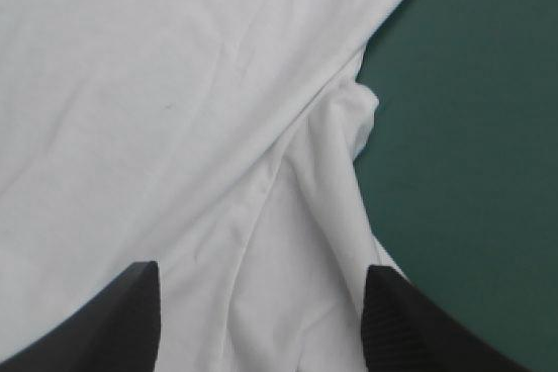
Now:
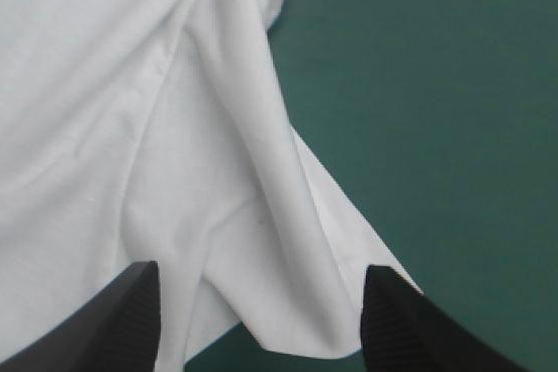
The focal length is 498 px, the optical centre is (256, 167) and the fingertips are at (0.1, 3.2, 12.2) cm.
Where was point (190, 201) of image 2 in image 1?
[287, 302]
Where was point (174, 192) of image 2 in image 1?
[274, 293]
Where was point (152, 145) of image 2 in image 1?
[256, 251]
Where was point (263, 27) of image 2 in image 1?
[350, 160]
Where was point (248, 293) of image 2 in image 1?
out of view
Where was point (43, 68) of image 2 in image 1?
[172, 185]
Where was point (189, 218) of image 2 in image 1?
[286, 318]
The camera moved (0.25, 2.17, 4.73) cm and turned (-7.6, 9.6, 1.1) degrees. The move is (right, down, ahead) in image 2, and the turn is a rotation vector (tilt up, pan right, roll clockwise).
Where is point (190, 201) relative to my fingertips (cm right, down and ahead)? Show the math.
Match in image 1: (287, 302)
Lens distortion: small
With the camera's turn undone = (287, 302) rotated by (7.6, -9.6, -1.1) degrees = (205, 234)
Shift in y = 234 - 201 = 33 px
Pixels from centre = 234 - 167 = 67 px
Depth = (focal length * move down - pixels from centre * move ahead) / shift = (498 * 2.17 - 67 * 4.73) / 33 = (1080.66 - 316.91) / 33 = 763.75 / 33 = 23.1 cm
Right of the camera = (x - centre x) * depth / focal length = (190 - 256) * 23.1 / 498 = -3.1 cm
Down from the camera = (y - centre y) * depth / focal length = (201 - 167) * 23.1 / 498 = 1.6 cm
From the fingertips = (right, down, depth) - fingertips = (-3.1, 1.6, 23.1) - (0.1, 3.2, 12.2) = (-3.2, -1.6, 10.9) cm
Would closing now pinch that exact spot? no
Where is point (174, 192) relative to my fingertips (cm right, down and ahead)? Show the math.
Match in image 1: (274, 293)
Lens distortion: small
With the camera's turn undone = (274, 293) rotated by (7.6, -9.6, -1.1) degrees = (192, 226)
Shift in y = 226 - 192 = 34 px
Pixels from centre = 226 - 167 = 59 px
Depth = (focal length * move down - pixels from centre * move ahead) / shift = (498 * 2.17 - 59 * 4.73) / 34 = (1080.66 - 279.07) / 34 = 801.59 / 34 = 23.6 cm
Right of the camera = (x - centre x) * depth / focal length = (174 - 256) * 23.6 / 498 = -3.9 cm
Down from the camera = (y - centre y) * depth / focal length = (192 - 167) * 23.6 / 498 = 1.2 cm
From the fingertips = (right, down, depth) - fingertips = (-3.9, 1.2, 23.6) - (0.1, 3.2, 12.2) = (-4.0, -2.0, 11.4) cm
Would closing now pinch that exact spot? no
